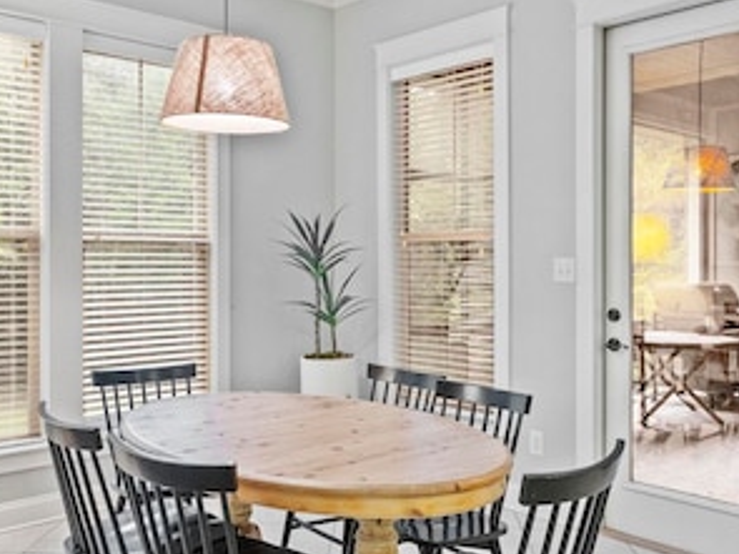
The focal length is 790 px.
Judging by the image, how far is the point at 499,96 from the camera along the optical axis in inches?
158

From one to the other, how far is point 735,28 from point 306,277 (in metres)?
2.57

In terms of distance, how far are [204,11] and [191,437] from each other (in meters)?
2.72

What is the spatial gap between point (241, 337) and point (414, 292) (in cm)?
102

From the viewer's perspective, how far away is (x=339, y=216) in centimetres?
483

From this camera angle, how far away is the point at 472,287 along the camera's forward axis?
14.0 ft

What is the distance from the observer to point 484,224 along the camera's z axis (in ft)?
13.8

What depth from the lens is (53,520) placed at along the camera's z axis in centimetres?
373

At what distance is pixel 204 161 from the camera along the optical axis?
14.2ft

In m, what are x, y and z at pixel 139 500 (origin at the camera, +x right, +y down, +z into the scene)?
(-0.55, 0.53, 1.87)

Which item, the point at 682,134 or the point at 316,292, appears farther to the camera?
the point at 316,292

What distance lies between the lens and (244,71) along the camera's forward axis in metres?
2.63

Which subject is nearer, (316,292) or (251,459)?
(251,459)

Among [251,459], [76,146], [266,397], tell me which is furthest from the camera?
[76,146]

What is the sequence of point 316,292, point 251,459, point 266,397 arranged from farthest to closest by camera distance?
point 316,292
point 266,397
point 251,459

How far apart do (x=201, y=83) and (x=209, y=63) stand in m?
0.07

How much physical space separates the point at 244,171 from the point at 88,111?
926mm

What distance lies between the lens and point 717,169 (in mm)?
3348

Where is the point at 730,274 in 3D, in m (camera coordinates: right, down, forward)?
(1.47, -0.01, 3.31)

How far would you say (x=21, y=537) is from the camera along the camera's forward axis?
352cm

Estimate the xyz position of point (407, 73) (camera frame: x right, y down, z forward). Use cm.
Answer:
(21, -115, 452)

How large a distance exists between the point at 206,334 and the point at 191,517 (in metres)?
1.61

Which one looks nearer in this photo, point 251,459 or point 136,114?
point 251,459
